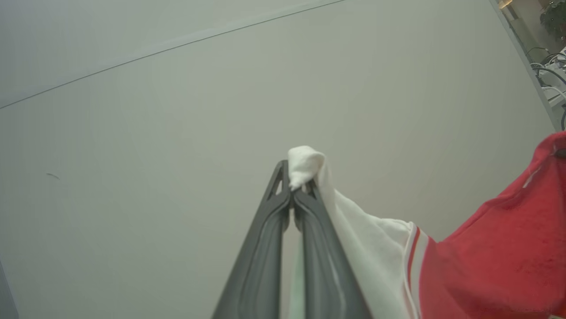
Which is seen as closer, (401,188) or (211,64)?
(211,64)

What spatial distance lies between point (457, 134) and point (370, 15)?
34.1 cm

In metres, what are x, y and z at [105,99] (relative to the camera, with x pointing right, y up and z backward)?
(-0.359, 0.107, -0.428)

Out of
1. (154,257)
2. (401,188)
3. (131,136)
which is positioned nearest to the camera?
(154,257)

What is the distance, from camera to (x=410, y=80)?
468 mm

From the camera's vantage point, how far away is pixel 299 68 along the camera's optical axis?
413mm

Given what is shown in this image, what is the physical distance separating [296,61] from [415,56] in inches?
11.44

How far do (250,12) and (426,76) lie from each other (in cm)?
42.2

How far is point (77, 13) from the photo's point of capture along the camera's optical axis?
0.513m

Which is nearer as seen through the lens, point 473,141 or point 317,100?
point 317,100

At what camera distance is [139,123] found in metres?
0.398

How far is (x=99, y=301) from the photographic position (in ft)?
1.108

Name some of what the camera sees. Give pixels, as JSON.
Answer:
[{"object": "garment", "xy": [486, 261]}]

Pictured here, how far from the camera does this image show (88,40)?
0.494m

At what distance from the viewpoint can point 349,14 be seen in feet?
1.491

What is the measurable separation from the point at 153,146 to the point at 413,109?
53.8cm

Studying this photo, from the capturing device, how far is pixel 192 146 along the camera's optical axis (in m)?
0.391

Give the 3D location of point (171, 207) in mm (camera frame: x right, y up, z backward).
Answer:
(-193, -96, -373)
